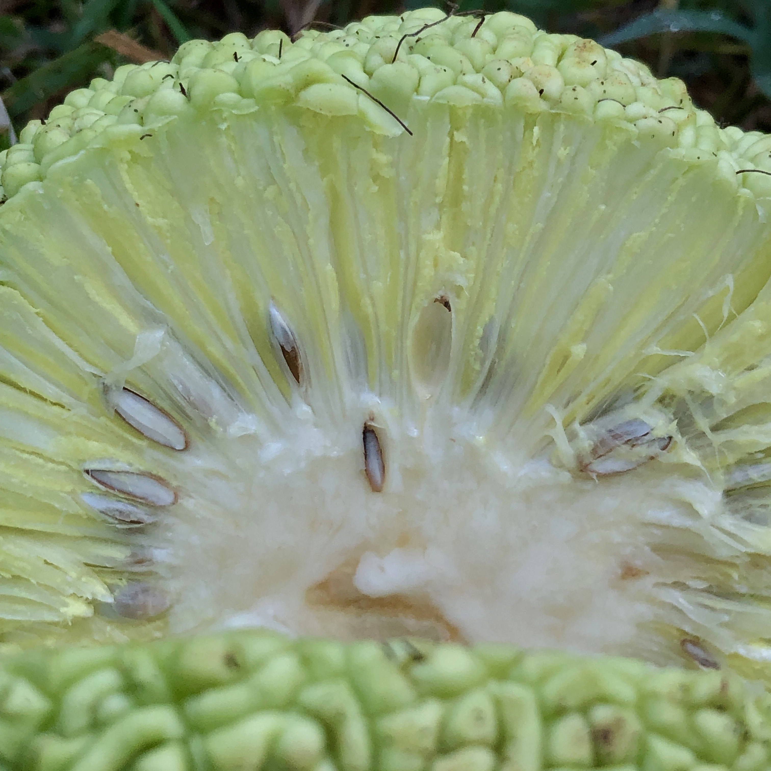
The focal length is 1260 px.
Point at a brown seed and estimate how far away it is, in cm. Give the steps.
Pixel: (624, 449)
Endpoints: (580, 466), (671, 436)
Apparent span = sqrt((671 - 580)^2 + (466 - 436)^2) = 96 px
True span: about 1.0 cm
Distance from the camera = focal length * true span / apparent span = 1260 * 1.0 / 96 = 13.1 cm
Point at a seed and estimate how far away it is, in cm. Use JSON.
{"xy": [135, 486], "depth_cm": 13.3}
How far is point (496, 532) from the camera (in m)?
0.14
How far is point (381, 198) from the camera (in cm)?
12.5
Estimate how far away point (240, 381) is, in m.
0.13
